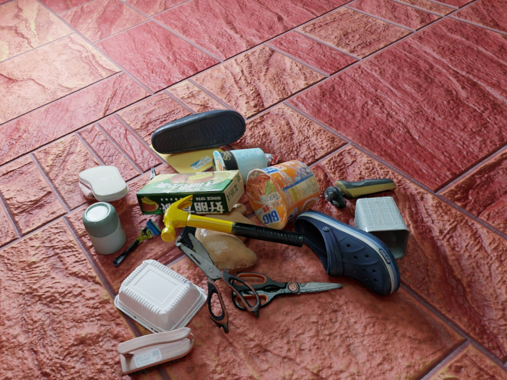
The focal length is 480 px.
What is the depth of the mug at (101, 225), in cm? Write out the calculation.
Endpoints: (93, 203), (115, 252)
Physical span ≈ 12.8 cm
Span in the image = √((115 - 93)² + (252 - 203)²) = 54 px
Depth = focal length · physical span / span in the image = 480 · 12.8 / 54 = 113.8 cm
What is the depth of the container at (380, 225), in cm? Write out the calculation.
Endpoints: (356, 201), (407, 242)
Physical span ≈ 14.0 cm
Span in the image = √((407 - 356)² + (242 - 201)²) = 65 px
Depth = focal length · physical span / span in the image = 480 · 14.0 / 65 = 103.4 cm
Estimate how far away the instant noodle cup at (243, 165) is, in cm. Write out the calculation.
Endpoints: (214, 167), (267, 163)
Physical span ≈ 13.5 cm
Span in the image = √((267 - 214)² + (167 - 163)²) = 53 px
Depth = focal length · physical span / span in the image = 480 · 13.5 / 53 = 122.3 cm
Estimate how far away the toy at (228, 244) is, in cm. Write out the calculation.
Endpoints: (237, 203), (236, 271)
Physical span ≈ 15.5 cm
Span in the image = √((237 - 236)² + (271 - 203)²) = 68 px
Depth = focal length · physical span / span in the image = 480 · 15.5 / 68 = 109.4 cm
